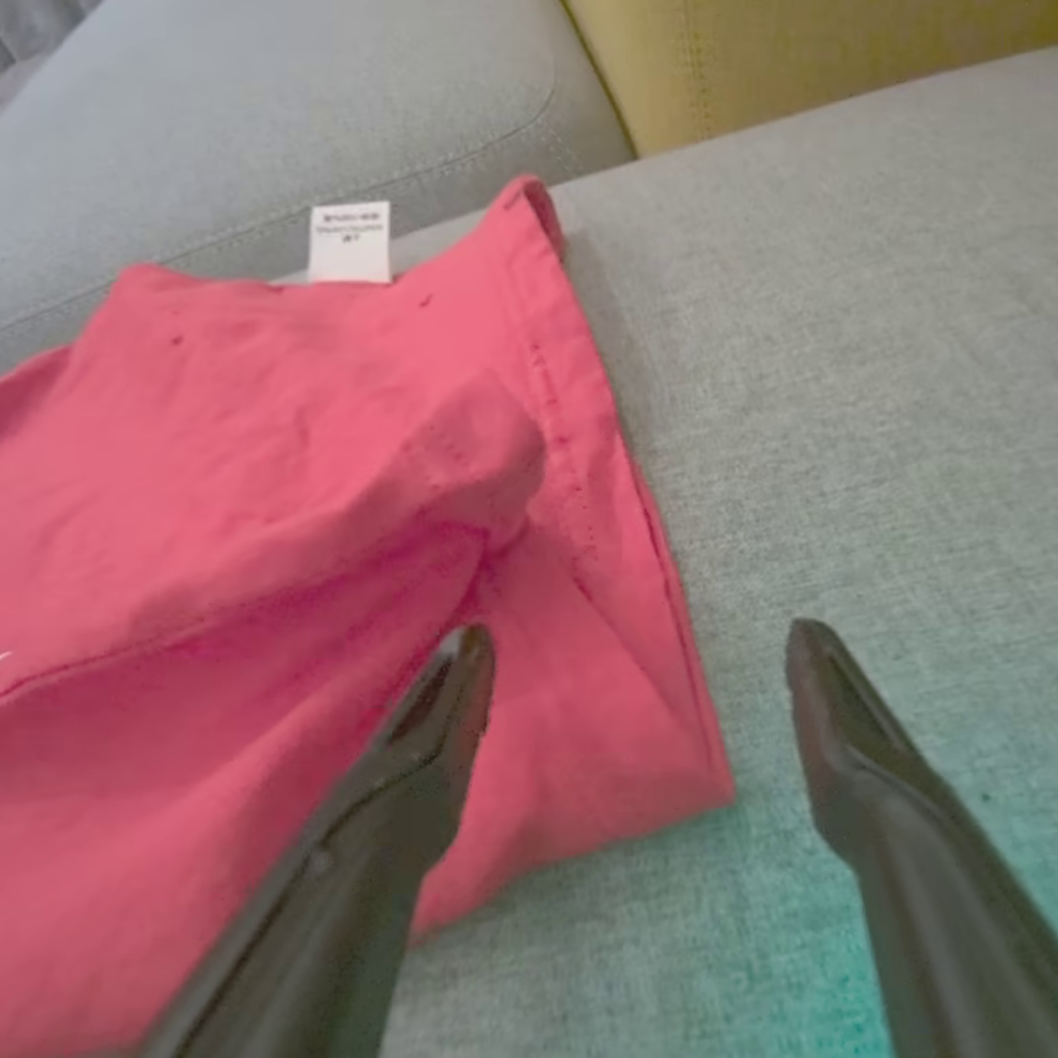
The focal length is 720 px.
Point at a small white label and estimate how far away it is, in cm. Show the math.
Pixel: (350, 229)
Endpoints: (310, 242), (388, 242)
Size in the image = 388 - 310 = 78 px
Real size ≈ 2.5 cm
Depth = focal length * real size / size in the image = 720 * 2.5 / 78 = 23.1 cm
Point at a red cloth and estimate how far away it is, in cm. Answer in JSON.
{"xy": [121, 563], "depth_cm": 16.7}
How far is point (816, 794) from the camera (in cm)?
8.8
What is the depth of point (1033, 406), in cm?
14.9
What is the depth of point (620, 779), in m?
0.111
